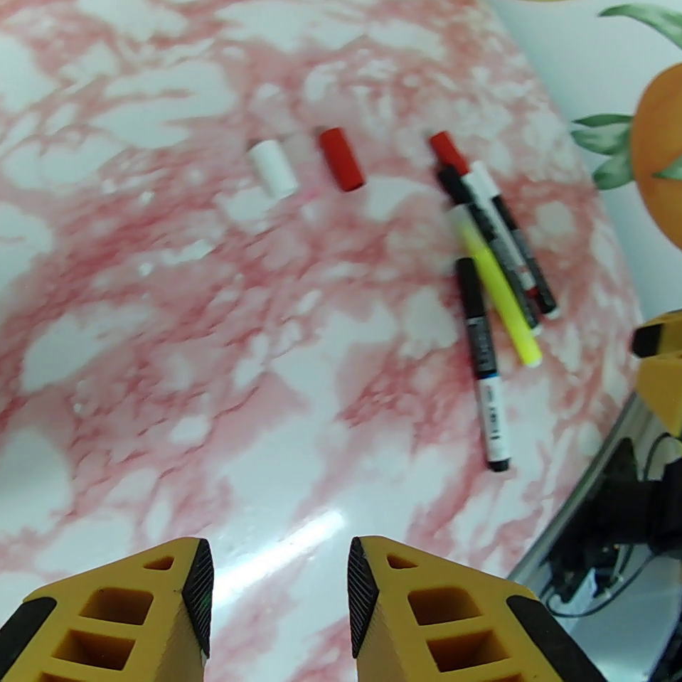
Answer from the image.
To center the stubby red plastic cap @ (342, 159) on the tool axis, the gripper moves 5 cm right and 4 cm up.
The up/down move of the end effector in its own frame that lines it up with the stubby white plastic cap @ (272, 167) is 4 cm up.
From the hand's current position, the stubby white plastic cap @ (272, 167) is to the right.
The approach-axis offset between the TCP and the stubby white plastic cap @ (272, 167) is 19 cm.
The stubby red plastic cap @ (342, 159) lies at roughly 27 cm from the camera.
